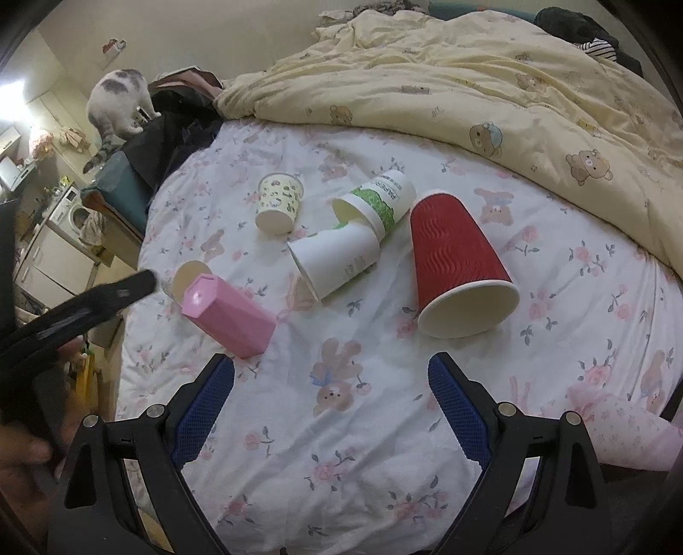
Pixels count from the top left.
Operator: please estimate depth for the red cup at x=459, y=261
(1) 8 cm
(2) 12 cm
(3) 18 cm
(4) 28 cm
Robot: (3)
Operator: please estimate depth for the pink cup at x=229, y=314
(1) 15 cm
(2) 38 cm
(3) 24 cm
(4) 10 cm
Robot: (3)
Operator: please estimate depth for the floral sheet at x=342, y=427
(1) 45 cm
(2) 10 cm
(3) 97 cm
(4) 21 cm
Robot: (4)
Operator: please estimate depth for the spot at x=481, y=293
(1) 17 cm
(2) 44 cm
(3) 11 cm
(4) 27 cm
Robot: (1)
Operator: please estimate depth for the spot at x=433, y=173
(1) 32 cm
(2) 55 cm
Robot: (1)
